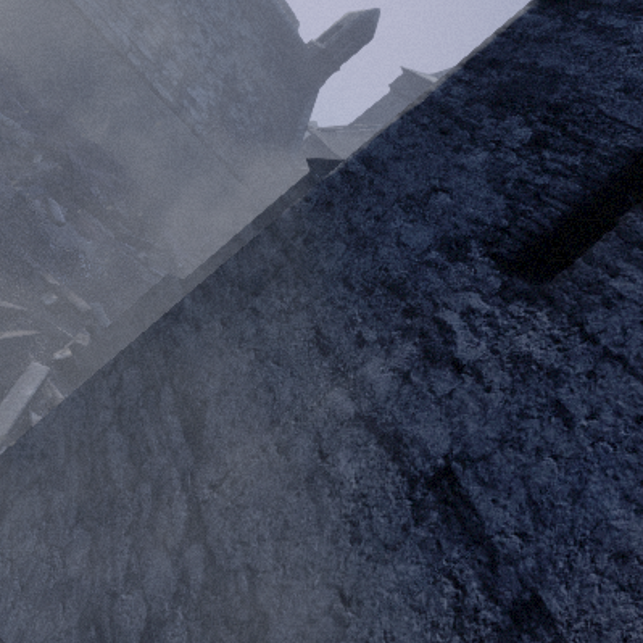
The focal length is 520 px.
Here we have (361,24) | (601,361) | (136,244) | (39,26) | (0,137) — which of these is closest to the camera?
(601,361)

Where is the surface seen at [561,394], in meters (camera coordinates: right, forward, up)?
(0.91, 1.86, -0.27)

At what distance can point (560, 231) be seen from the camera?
2.21m

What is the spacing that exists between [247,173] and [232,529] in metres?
19.8

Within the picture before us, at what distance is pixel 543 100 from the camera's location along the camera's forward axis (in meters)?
2.70

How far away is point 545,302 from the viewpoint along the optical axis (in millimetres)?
2080

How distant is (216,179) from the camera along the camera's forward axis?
20.9 metres

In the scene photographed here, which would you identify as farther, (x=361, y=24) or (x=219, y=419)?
(x=361, y=24)

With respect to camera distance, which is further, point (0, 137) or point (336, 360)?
point (0, 137)

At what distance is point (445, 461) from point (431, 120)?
220cm

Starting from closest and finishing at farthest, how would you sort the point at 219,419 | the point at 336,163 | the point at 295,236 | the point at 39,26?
the point at 219,419, the point at 295,236, the point at 336,163, the point at 39,26

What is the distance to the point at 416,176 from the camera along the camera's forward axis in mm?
2972

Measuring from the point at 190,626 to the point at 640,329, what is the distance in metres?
2.16

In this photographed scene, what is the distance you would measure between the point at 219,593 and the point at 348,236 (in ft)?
6.19

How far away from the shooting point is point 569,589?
156cm

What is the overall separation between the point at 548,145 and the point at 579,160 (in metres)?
0.22

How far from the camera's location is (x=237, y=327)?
317 cm

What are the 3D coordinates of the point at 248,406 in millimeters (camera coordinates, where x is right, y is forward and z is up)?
(-354, 2774, -429)

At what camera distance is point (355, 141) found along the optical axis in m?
31.2

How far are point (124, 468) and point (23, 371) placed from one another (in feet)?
14.6

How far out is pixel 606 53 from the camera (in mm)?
2603

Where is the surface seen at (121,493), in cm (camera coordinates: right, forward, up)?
(-103, 298, -90)

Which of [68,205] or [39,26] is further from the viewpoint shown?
[39,26]
